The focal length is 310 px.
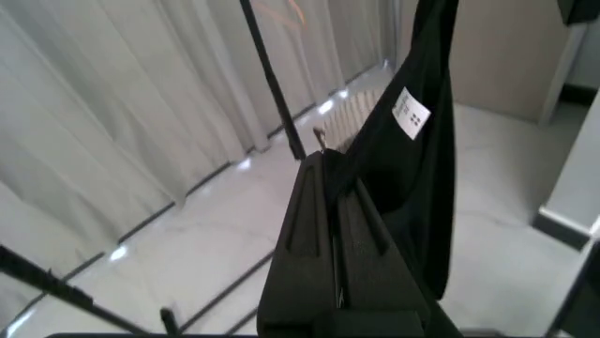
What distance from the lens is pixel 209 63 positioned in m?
1.442

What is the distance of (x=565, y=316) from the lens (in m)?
0.484

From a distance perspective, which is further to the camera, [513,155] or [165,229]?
[165,229]

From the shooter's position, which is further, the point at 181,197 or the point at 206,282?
the point at 181,197

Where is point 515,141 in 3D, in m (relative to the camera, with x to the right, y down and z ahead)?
(0.977, -0.133, 1.363)

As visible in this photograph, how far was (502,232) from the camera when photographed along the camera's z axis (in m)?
1.085

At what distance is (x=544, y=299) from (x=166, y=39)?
5.509 feet

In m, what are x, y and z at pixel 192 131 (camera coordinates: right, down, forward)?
(-0.553, -0.203, 1.587)

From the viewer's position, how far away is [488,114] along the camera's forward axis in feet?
5.001

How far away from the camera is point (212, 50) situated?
1.408 m

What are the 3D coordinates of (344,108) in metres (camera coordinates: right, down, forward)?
(0.173, -0.235, 1.150)

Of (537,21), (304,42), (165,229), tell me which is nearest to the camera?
(537,21)

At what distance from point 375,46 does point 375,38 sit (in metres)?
0.051

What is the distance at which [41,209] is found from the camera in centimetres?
127.2

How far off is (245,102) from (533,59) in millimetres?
1312

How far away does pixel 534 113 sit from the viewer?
54.73 inches

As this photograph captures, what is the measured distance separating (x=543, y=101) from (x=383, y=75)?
960mm

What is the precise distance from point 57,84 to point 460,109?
6.035 feet

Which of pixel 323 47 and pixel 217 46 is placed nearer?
pixel 217 46

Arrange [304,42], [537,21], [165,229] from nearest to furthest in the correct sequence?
[537,21]
[165,229]
[304,42]

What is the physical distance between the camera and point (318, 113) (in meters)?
1.940

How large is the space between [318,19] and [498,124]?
109.4 cm

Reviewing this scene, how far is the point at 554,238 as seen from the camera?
101.9 centimetres
